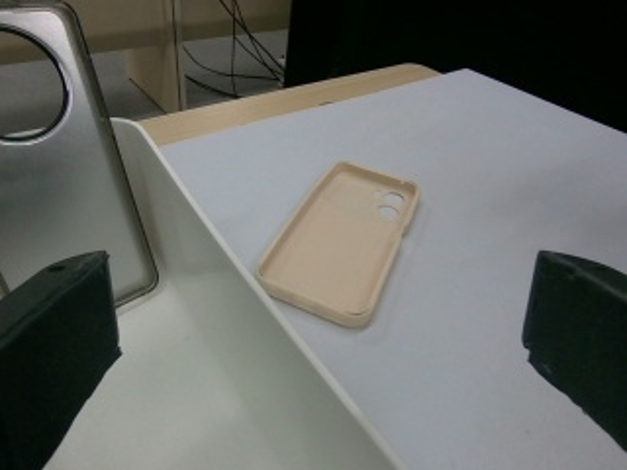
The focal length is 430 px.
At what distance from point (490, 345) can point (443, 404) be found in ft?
0.19

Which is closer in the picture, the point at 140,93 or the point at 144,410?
the point at 144,410

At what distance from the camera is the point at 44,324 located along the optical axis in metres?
0.06

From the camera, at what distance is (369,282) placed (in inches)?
11.72

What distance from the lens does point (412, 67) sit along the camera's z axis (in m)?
0.70

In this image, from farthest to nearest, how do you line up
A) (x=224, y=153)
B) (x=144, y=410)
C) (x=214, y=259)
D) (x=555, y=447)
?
(x=224, y=153) → (x=555, y=447) → (x=144, y=410) → (x=214, y=259)

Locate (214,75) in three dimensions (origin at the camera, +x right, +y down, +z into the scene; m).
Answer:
(-0.486, -0.782, 2.042)

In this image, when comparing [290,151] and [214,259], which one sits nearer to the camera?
[214,259]

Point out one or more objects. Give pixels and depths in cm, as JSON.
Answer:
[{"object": "bin wall", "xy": [263, 333], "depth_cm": 16.1}]

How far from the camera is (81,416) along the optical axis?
19.6 centimetres

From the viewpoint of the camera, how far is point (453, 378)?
249 mm

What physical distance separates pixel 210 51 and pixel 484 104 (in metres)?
1.97

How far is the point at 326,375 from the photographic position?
5.20 inches

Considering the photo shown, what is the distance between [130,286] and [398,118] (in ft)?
1.19

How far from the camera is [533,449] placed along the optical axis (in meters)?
0.22

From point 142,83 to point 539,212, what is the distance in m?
1.88

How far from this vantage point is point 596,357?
7.8 cm

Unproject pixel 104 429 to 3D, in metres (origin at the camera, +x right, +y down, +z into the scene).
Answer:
(-0.099, 0.093, 0.194)
